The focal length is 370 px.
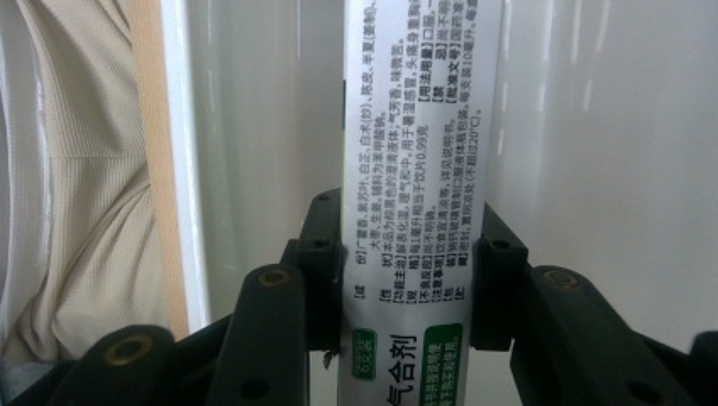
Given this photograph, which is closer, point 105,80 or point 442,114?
point 442,114

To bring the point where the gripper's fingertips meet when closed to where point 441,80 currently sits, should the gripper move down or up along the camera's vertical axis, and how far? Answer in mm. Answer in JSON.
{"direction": "up", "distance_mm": 29}

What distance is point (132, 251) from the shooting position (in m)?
0.288

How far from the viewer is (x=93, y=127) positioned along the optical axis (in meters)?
0.266

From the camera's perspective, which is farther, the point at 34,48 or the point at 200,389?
the point at 34,48

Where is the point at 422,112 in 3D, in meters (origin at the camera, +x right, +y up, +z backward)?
(0.012, 0.017, -0.069)

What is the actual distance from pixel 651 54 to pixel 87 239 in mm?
403

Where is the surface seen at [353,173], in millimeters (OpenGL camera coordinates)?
(-1, 6, -73)

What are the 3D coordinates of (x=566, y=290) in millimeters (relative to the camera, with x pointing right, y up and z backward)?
(39, -17, -69)

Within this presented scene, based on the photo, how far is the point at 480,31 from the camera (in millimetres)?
67

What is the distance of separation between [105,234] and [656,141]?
15.33 inches

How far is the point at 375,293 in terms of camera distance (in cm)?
7.7

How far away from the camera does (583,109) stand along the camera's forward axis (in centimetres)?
22.4

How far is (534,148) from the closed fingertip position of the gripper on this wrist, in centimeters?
16.1

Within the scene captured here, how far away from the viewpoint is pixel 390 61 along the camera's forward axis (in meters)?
0.067

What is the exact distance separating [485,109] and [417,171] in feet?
0.057

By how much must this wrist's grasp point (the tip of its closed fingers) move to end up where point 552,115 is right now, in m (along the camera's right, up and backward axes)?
(0.111, 0.060, -0.113)

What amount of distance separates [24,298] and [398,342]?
331 mm

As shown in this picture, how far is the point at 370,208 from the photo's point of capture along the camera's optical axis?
74mm

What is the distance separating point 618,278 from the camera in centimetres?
24.4

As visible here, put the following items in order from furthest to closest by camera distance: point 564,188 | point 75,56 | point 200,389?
point 75,56
point 564,188
point 200,389

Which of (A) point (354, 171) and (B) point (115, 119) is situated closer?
(A) point (354, 171)

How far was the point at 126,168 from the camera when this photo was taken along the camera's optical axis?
0.283 meters

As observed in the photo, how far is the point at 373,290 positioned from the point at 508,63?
7.73 inches

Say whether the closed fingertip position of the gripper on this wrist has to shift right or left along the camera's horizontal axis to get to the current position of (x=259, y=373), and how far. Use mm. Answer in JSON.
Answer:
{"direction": "left", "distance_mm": 22}

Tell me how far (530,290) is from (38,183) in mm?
319

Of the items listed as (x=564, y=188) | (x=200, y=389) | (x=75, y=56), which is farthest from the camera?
(x=75, y=56)
